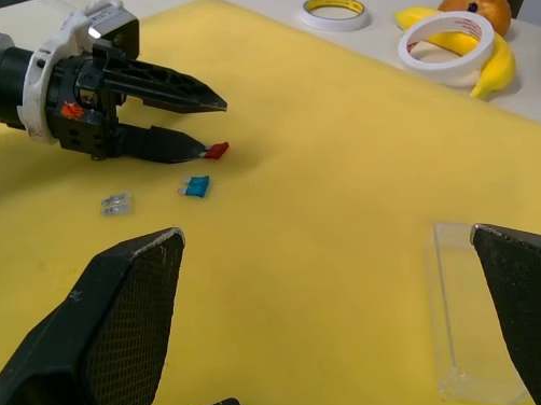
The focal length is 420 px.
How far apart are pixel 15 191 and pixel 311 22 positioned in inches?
13.92

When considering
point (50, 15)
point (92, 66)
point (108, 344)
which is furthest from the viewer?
point (50, 15)

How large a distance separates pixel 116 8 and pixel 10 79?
0.094m

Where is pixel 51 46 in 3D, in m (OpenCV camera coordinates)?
(-0.132, -0.094, 0.258)

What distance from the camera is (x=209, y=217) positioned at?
0.260 metres

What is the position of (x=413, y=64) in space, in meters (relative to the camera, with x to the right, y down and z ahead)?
(0.138, -0.134, 0.397)

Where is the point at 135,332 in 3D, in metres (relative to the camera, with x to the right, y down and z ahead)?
(-0.023, 0.022, 0.072)

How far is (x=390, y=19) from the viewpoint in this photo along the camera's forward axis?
498 millimetres

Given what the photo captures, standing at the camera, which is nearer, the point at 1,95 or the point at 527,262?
the point at 527,262

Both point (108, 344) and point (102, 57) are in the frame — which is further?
point (102, 57)

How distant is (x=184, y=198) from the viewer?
0.886ft

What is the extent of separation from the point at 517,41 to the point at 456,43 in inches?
4.20

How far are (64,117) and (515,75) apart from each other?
420mm

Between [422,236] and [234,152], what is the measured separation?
140mm

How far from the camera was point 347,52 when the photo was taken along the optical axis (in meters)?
0.423

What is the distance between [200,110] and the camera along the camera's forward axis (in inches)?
10.53

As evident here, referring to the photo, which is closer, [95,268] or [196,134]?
[95,268]

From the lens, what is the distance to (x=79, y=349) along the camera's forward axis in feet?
0.191

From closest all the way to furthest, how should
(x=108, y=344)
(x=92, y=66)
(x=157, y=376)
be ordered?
(x=108, y=344), (x=157, y=376), (x=92, y=66)

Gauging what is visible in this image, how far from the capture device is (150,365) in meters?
0.079

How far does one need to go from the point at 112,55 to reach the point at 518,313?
9.96 inches

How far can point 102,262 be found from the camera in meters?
0.075

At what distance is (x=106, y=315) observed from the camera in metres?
0.064
